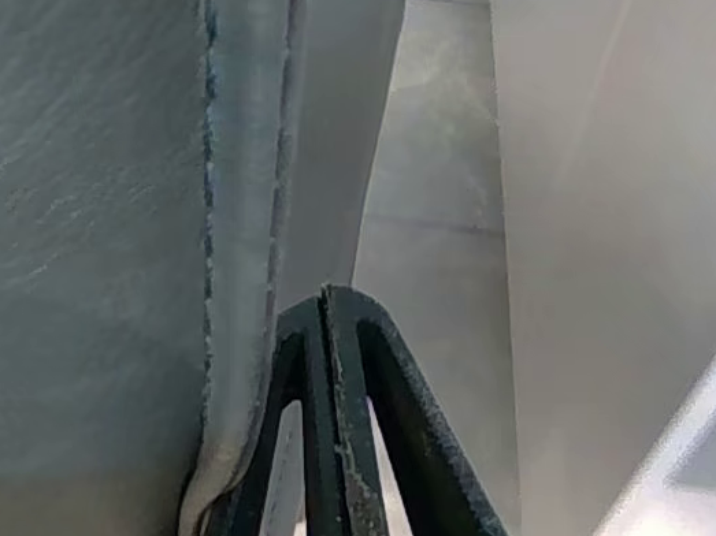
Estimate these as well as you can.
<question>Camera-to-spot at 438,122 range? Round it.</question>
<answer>1.39 metres.</answer>
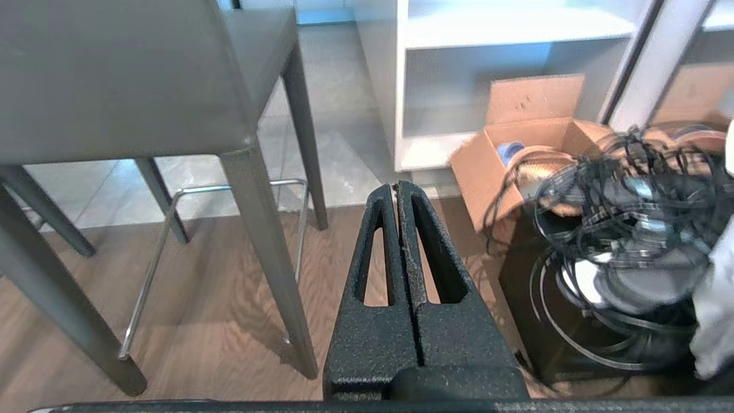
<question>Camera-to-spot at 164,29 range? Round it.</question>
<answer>0.31 metres.</answer>
